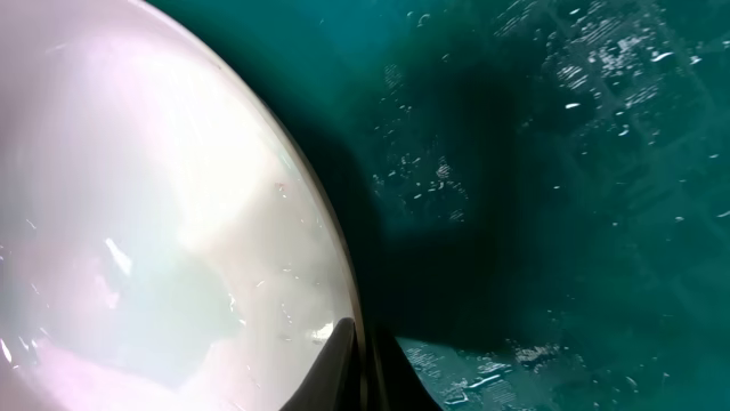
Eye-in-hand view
- Going by depth from the camera, is the spot at pixel column 653, row 266 the nearer one relative to the spot at pixel column 112, row 241? (yes/no)
- yes
- Taking depth into account, what's the distance between the spot at pixel column 189, row 25 and the white plate seen at column 149, row 228? Tell me briefly.
- Roughly 0.064 metres.
- Roughly how far is the spot at pixel column 615, row 392 from the spot at pixel column 631, row 223 in the actual scene? Tell me briefly.
- Estimated: 0.042 metres.
- So how far away from us is the white plate seen at column 149, row 228 in this picture? Answer in a sentence.
- It's 0.120 metres away.
